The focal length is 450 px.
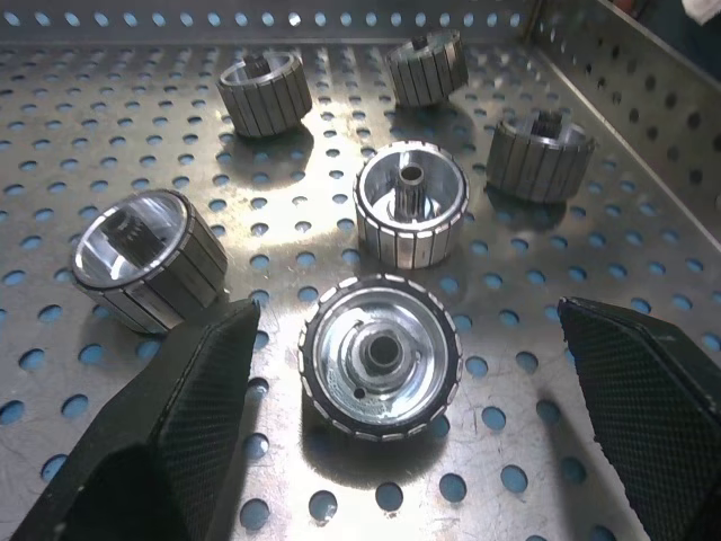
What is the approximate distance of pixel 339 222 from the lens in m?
0.16

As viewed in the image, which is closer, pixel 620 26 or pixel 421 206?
pixel 421 206

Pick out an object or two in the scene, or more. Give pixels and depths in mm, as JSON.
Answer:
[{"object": "steel tray", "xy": [631, 102], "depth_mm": 197}]

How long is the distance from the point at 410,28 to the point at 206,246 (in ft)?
0.68

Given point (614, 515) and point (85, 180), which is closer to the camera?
point (614, 515)

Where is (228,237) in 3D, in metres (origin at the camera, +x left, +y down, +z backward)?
(0.045, -0.013, -0.152)

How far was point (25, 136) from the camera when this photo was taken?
184mm

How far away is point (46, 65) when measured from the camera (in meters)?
0.22

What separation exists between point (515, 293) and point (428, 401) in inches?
2.15

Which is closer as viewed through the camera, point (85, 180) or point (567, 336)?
point (567, 336)

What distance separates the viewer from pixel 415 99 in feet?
0.67

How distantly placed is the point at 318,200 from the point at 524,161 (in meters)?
0.08

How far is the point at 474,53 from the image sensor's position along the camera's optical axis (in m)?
0.26

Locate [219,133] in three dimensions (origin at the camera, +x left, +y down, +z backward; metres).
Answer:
(0.061, -0.062, -0.193)

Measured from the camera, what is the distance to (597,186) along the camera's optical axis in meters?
0.17

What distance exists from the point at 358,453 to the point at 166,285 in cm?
6.5

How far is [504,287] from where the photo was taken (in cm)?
13.9

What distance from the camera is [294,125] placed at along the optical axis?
19.9 cm
